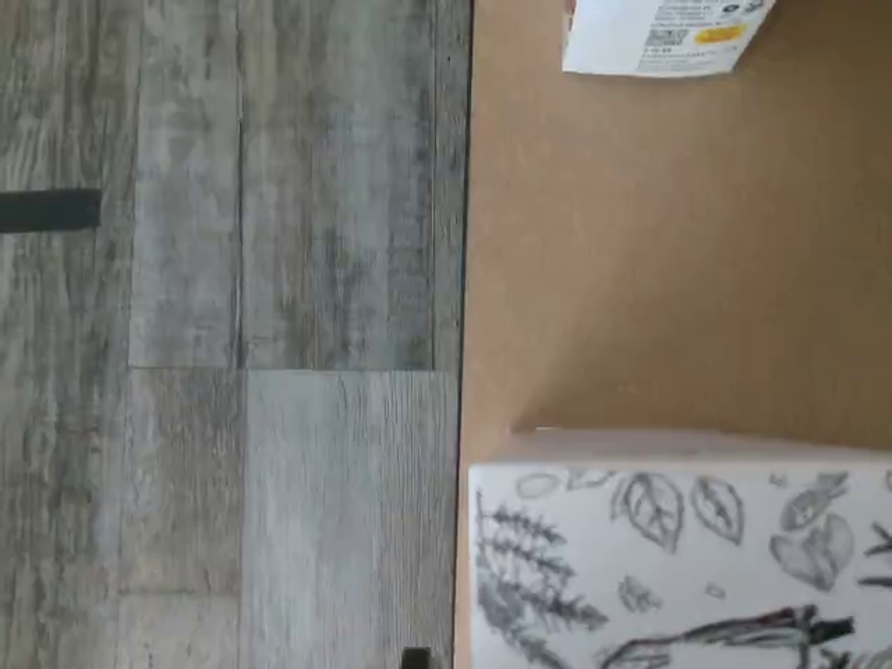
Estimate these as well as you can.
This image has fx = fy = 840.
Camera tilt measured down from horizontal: 83 deg
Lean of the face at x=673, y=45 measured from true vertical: 0 deg
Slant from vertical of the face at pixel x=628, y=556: 83 deg
